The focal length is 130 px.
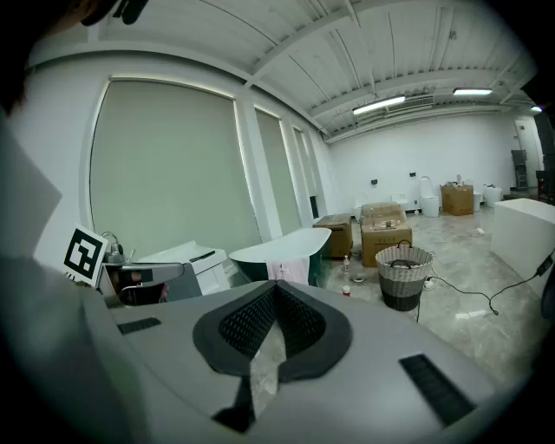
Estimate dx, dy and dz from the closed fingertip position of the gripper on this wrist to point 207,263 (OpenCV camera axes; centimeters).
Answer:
(-30.7, 14.7, 41.0)

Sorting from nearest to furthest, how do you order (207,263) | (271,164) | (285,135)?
(207,263) → (271,164) → (285,135)

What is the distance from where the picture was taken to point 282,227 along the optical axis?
1.892 metres

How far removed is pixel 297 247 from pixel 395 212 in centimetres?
136.2

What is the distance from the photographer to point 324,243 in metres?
1.020

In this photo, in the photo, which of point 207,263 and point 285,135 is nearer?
point 207,263

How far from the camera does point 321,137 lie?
10.567 feet

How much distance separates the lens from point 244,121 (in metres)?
1.355

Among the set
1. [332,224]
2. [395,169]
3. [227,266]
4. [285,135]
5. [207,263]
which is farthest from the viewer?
[395,169]

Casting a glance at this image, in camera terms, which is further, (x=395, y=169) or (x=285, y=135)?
(x=395, y=169)

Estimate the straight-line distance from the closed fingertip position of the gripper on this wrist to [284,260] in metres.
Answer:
0.572

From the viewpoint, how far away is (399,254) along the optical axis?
0.854 m

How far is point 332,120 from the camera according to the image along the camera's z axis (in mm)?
2805

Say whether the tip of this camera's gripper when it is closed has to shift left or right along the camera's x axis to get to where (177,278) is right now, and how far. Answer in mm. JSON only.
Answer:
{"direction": "left", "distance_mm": 376}

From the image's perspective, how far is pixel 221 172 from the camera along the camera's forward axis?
4.160ft

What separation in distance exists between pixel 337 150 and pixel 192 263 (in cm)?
433.9

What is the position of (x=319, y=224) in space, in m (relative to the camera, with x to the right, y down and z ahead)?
(0.567, 0.089, 1.787)

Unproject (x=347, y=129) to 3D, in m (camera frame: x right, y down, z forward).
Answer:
(1.940, -2.515, 3.060)

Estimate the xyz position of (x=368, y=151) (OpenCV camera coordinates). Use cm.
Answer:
(246.7, -184.8, 298.7)

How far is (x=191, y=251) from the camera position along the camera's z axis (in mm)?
793

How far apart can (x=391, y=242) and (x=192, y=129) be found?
7.681 ft

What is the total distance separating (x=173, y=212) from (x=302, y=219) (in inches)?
74.74

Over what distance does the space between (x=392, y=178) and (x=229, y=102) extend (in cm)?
395.4

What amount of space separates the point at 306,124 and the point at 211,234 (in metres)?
2.993

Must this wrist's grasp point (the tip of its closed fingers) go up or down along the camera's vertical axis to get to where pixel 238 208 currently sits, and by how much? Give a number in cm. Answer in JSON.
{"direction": "up", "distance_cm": 15.6}

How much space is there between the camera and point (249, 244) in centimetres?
146.1

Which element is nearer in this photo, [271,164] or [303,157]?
[271,164]
